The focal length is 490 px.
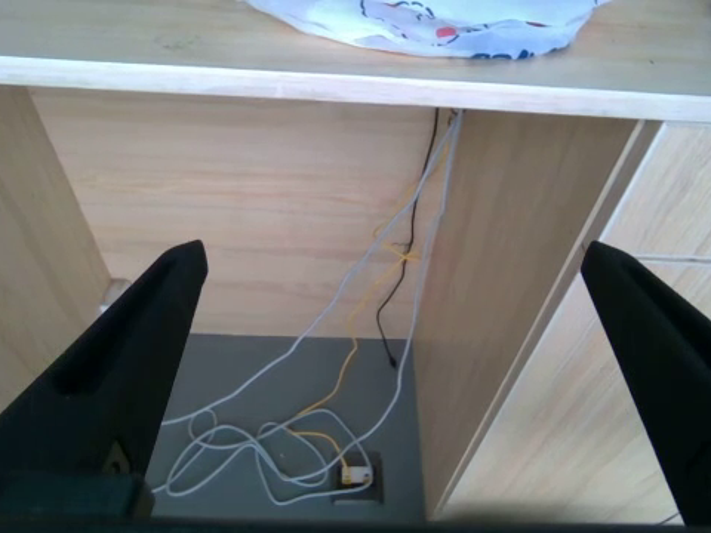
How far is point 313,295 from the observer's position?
1194 millimetres

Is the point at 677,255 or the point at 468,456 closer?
the point at 677,255

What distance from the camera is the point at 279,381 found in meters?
1.214

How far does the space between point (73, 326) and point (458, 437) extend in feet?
2.521

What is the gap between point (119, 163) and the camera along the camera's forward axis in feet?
3.092

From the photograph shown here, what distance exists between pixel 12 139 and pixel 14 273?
0.705 feet

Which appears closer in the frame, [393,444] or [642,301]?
[642,301]

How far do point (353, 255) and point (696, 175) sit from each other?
2.550ft

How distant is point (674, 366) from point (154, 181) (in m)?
0.999

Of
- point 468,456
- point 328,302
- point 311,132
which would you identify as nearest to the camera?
point 468,456

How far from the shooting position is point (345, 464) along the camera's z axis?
3.570ft

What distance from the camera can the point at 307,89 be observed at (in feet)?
1.010

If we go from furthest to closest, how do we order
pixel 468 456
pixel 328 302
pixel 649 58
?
pixel 328 302
pixel 468 456
pixel 649 58

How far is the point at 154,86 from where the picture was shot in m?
0.307

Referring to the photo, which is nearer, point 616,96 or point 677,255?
point 616,96

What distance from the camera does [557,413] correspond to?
0.630 meters

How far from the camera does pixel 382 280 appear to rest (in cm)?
114.1

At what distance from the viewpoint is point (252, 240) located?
3.526 ft

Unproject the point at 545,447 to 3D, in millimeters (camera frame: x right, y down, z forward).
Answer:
(273, 259, 704)

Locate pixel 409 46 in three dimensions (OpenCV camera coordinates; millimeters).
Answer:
(36, -143, 326)

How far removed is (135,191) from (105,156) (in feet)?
0.280

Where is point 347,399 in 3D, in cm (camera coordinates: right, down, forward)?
(-1.7, 31.6, 118.8)

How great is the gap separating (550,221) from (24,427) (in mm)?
497
